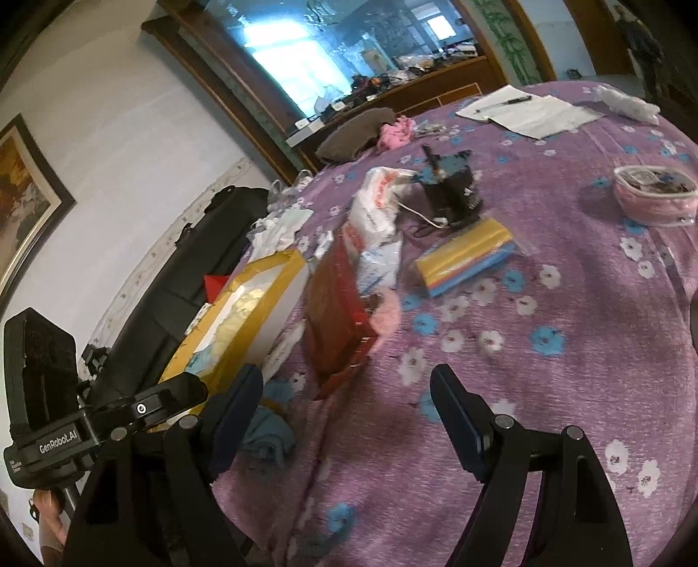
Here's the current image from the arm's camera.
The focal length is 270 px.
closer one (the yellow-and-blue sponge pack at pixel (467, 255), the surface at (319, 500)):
surface at (319, 500)
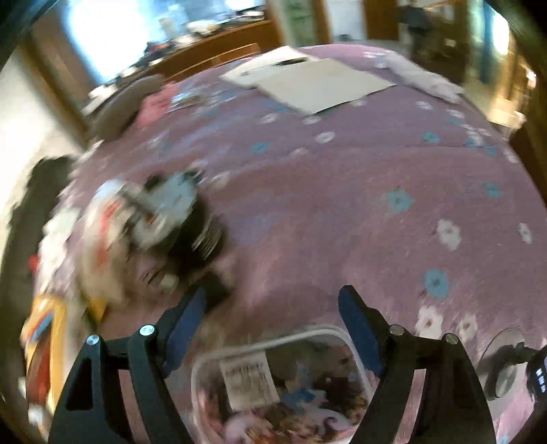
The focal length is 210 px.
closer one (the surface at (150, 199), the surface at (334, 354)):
surface at (334, 354)
